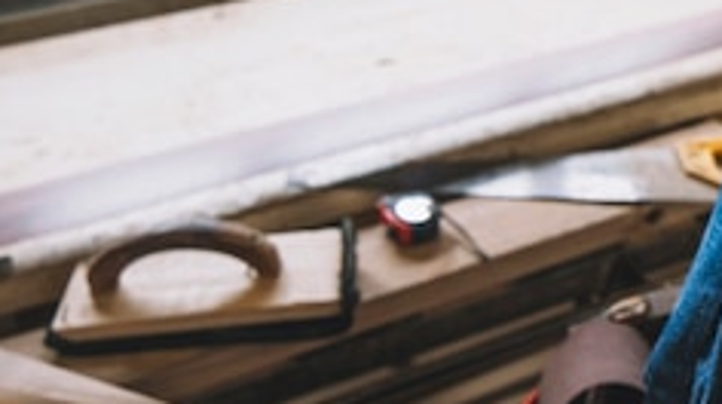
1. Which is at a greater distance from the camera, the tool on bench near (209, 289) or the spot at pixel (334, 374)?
The spot at pixel (334, 374).
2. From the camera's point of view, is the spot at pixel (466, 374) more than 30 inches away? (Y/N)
Y.
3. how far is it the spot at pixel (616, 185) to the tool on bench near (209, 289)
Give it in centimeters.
40.1 centimeters.
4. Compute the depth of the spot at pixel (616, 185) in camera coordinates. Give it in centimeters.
103.2 centimeters.
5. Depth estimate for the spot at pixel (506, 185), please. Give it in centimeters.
103.0 centimeters.
